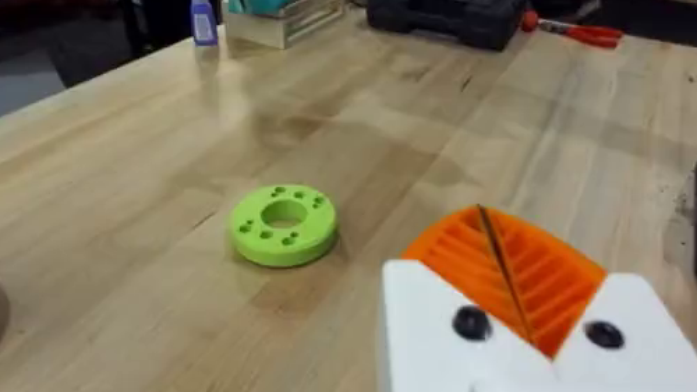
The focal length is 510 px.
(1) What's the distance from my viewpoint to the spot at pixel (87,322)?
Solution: 354 mm
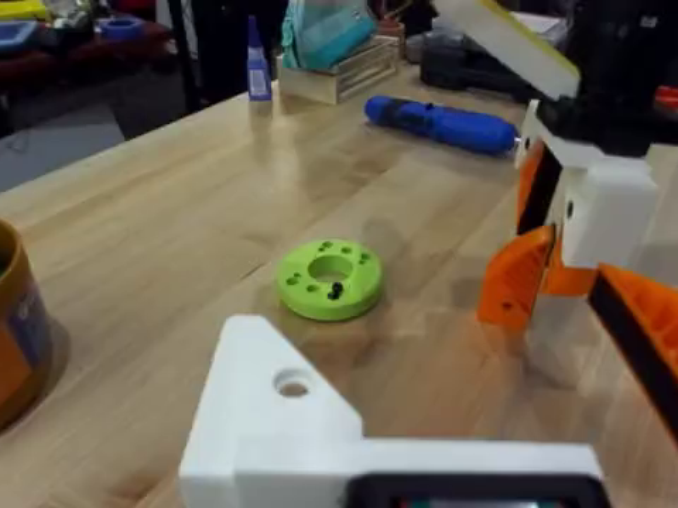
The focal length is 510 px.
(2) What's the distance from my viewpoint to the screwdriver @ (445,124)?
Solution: 641 mm
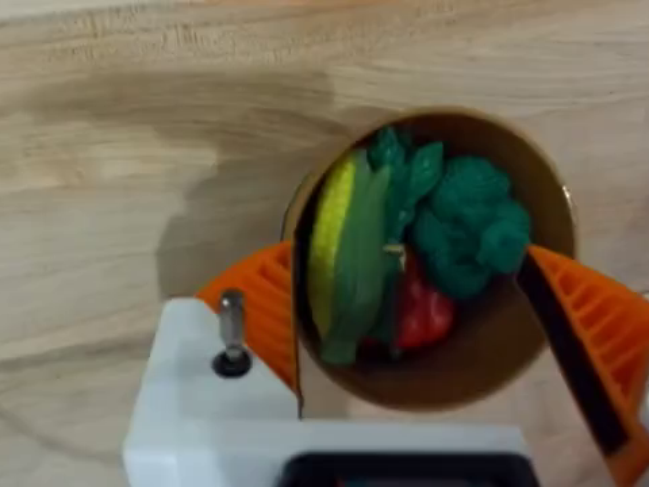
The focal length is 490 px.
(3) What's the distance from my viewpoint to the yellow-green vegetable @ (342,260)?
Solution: 205 mm
